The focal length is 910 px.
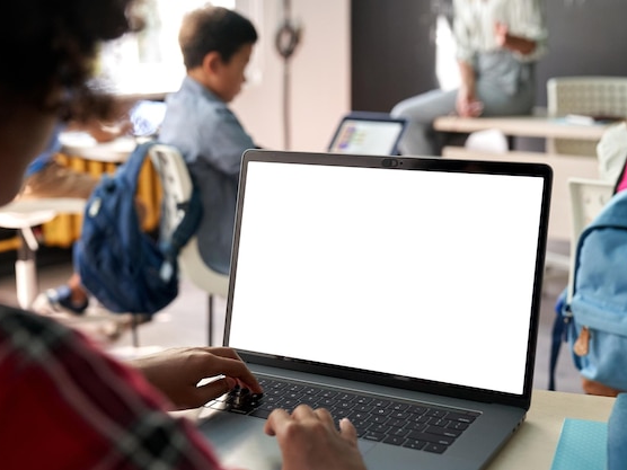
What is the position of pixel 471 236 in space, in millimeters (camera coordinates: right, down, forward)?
(174, 1, 1000)

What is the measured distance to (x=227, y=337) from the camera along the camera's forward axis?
114 centimetres

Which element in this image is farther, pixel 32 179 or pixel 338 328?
pixel 32 179

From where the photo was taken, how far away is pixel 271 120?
5819 mm

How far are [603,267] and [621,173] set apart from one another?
0.86 ft

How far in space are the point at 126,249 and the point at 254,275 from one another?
173cm

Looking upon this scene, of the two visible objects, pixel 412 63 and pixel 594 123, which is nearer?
pixel 594 123

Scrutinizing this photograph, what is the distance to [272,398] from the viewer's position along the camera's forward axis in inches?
39.7

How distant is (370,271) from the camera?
1.05 m

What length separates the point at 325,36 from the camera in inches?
227

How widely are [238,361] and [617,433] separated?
0.40m

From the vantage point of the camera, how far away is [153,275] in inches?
111

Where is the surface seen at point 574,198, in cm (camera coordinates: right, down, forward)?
(62, -9, 215)

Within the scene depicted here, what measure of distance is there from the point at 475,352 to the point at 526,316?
0.22ft

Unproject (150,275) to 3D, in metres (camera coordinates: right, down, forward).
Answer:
(-0.50, 0.13, 2.82)

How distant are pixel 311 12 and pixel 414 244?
16.2 ft

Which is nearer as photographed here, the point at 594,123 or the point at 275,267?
the point at 275,267

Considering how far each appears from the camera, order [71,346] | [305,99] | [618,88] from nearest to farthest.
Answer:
[71,346] < [618,88] < [305,99]

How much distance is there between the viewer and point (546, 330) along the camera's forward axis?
3.61 m

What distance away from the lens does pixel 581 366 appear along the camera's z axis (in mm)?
1699

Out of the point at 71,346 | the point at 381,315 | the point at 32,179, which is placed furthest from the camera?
the point at 32,179

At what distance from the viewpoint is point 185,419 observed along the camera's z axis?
50 cm

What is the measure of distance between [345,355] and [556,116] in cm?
360
